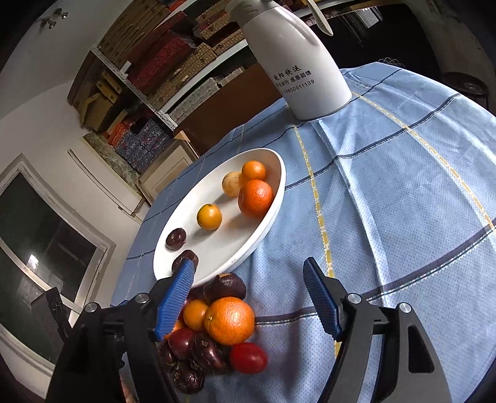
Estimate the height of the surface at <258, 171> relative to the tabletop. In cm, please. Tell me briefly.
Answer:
The surface at <258, 171> is 2.6 cm above the tabletop.
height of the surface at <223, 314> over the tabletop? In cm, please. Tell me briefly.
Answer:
The surface at <223, 314> is 3.6 cm above the tabletop.
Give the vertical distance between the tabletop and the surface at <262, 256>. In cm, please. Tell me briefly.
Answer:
Relative to the tabletop, the height of the surface at <262, 256> is 0.0 cm.
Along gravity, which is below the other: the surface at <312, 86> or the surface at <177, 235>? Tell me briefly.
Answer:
Of the surface at <312, 86> and the surface at <177, 235>, the surface at <177, 235> is lower.
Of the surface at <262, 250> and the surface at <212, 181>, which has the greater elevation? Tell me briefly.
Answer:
The one that's higher is the surface at <212, 181>.
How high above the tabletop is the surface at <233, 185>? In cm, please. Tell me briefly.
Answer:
The surface at <233, 185> is 2.8 cm above the tabletop.
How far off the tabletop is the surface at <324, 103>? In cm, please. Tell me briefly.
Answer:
Measured up from the tabletop, the surface at <324, 103> is at 2.2 cm.
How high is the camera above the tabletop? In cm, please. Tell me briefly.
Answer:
The camera is 15.0 cm above the tabletop.
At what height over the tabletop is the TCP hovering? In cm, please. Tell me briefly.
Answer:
The tool tip's height over the tabletop is 5.7 cm.
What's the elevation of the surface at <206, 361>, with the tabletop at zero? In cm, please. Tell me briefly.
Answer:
The surface at <206, 361> is 3.4 cm above the tabletop.
